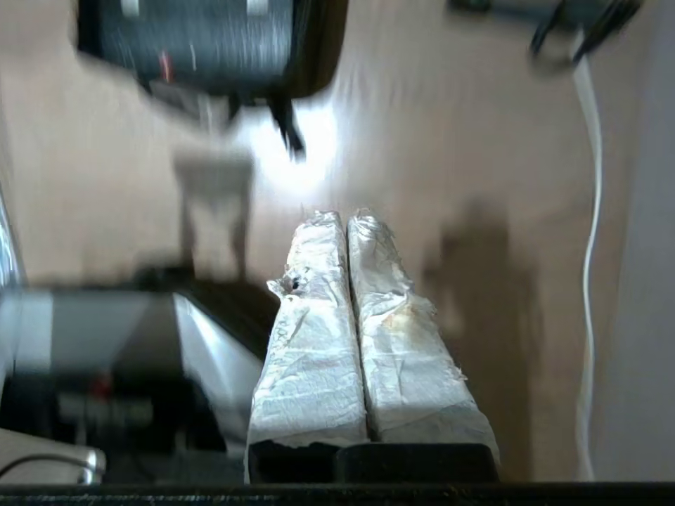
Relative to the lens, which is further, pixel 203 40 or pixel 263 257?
pixel 263 257

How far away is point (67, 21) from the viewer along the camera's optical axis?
0.703 meters

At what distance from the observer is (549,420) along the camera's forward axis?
2.662 ft

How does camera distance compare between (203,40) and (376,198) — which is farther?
(376,198)

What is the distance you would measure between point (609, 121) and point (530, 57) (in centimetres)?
15.2

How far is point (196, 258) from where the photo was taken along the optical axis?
77.6cm

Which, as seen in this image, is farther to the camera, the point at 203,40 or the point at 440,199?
the point at 440,199

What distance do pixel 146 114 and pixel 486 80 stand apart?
54.3cm

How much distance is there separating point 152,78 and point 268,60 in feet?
0.509

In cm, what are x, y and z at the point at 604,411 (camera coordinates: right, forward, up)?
(44.8, 79.1, -26.8)

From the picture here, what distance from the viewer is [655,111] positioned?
0.667 meters

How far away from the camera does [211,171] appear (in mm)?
744

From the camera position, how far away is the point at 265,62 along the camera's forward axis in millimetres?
564

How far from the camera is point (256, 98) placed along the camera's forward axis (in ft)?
2.337

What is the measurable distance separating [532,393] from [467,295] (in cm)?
21.2

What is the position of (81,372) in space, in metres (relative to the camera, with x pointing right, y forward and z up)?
(-0.330, 0.552, -0.154)

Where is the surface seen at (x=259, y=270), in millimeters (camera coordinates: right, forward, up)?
(-139, 776, -31)

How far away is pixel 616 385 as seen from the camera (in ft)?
2.487

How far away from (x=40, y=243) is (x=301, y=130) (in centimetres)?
52.1

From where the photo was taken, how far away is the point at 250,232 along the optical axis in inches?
30.00

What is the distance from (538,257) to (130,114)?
2.327ft
